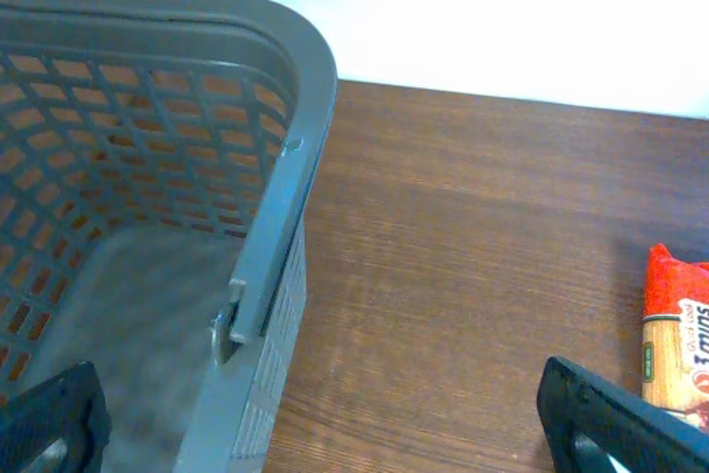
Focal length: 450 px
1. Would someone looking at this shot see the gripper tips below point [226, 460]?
No
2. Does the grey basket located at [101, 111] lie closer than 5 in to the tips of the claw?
No
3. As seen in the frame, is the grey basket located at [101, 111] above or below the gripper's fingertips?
Above
